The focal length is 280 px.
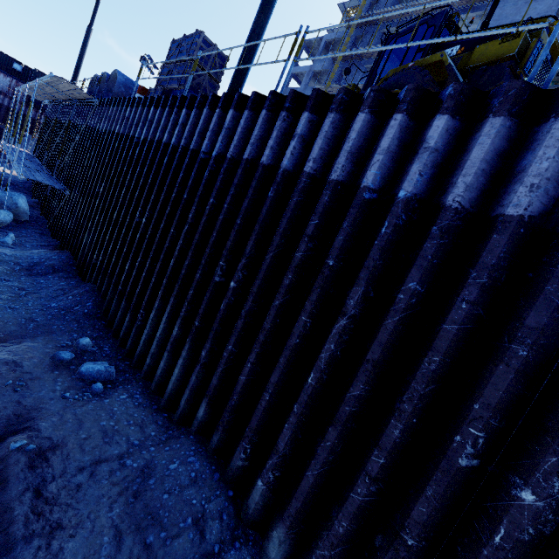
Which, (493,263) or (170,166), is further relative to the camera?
(170,166)

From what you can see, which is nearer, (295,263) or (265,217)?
(295,263)

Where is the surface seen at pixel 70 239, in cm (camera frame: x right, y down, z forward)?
(-840, -160, 1122)

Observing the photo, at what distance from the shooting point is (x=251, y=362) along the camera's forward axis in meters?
4.08

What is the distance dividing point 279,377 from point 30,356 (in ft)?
17.1

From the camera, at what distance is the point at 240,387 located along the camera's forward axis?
4145 mm

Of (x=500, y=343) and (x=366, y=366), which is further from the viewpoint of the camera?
(x=366, y=366)

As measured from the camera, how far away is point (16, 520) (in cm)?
298

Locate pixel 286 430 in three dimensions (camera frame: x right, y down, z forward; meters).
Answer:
(0.09, 1.91, 3.54)

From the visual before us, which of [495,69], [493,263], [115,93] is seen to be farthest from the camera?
[115,93]

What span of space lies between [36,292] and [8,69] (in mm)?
52242

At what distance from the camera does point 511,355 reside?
2.32 meters

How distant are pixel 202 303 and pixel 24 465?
3.03m

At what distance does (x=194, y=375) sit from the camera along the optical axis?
4.86 meters

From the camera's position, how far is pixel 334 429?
3.15m

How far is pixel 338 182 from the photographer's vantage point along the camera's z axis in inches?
146

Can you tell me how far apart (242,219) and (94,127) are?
11049 millimetres

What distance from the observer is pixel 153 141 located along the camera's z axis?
7.78 meters

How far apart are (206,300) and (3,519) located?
339 cm

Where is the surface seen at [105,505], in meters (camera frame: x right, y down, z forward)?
(-2.11, 2.74, 3.39)

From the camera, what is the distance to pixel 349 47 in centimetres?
3416

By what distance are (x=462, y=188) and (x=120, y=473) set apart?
538 cm

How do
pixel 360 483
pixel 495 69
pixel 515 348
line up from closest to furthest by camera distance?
pixel 515 348 → pixel 360 483 → pixel 495 69
